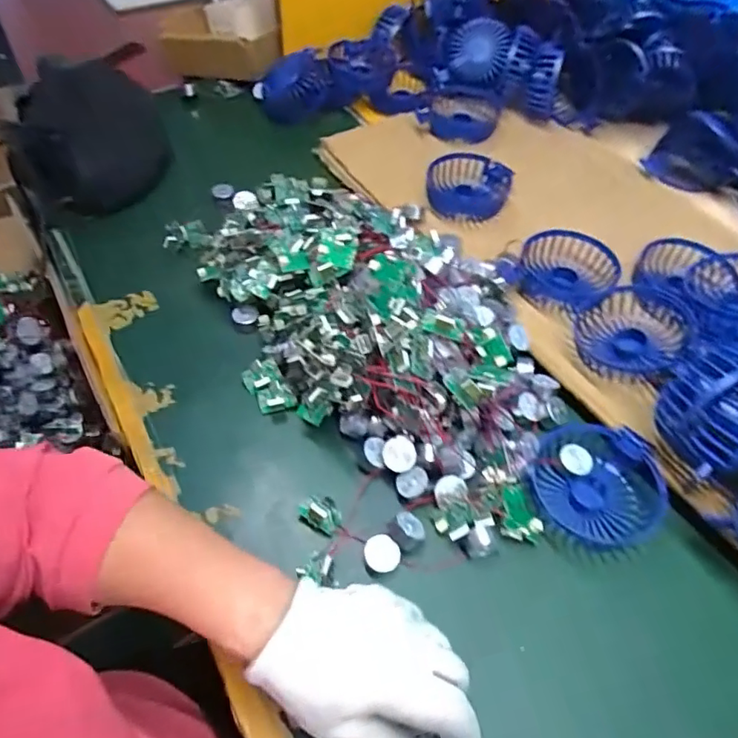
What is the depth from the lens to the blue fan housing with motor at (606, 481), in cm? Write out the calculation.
Opposite edges: (529, 489), (667, 489)
Actual size across the line of sight ≈ 9.8 cm
Size in the image = 667 − 529 = 138 px
Focal length ≈ 550 px
Depth = focal length × actual size ÷ size in the image = 550 × 9.8 ÷ 138 = 39.1 cm
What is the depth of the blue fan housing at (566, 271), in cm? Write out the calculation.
Opposite edges: (496, 270), (621, 270)
Actual size across the line of sight ≈ 11.7 cm
Size in the image = 621 − 496 = 125 px
Depth = focal length × actual size ÷ size in the image = 550 × 11.7 ÷ 125 = 51.5 cm
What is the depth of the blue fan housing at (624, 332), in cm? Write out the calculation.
Opposite edges: (573, 332), (688, 332)
Actual size across the line of sight ≈ 9.6 cm
Size in the image = 688 − 573 = 115 px
Depth = focal length × actual size ÷ size in the image = 550 × 9.6 ÷ 115 = 45.9 cm
